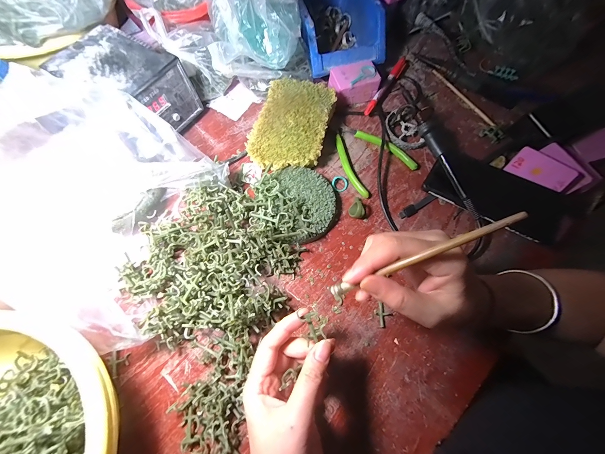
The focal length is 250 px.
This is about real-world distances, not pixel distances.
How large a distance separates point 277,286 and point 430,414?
0.21 meters

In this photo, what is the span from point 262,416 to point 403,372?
6.53 inches

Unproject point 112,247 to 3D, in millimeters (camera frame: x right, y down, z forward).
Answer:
(-225, 24, 301)

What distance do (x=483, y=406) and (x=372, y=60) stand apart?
53.7 cm

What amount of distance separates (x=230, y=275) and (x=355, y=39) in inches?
17.96

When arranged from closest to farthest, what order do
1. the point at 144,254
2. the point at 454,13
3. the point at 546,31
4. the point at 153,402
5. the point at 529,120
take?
the point at 153,402 → the point at 144,254 → the point at 529,120 → the point at 546,31 → the point at 454,13

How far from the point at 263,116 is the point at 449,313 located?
309 mm

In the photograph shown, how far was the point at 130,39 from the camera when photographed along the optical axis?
1.058 ft

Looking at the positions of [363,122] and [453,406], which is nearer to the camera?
[453,406]

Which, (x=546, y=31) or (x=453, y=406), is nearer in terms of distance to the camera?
(x=453, y=406)

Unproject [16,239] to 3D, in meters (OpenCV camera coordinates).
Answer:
(-0.282, 0.012, 0.251)

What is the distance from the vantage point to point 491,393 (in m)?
0.36

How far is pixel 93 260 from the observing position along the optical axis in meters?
0.29

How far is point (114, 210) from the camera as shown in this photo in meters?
0.30

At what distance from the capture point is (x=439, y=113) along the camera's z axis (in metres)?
0.41

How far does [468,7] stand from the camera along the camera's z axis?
1.419ft

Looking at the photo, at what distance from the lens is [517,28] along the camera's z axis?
1.306ft

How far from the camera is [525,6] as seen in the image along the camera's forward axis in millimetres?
380

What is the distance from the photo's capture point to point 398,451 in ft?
0.85

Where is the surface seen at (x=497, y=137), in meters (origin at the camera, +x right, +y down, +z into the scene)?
(0.306, -0.140, 0.399)

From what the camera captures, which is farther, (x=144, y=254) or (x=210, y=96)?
(x=210, y=96)

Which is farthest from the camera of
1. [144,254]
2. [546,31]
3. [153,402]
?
[546,31]

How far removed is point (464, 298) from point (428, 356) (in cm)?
13.6
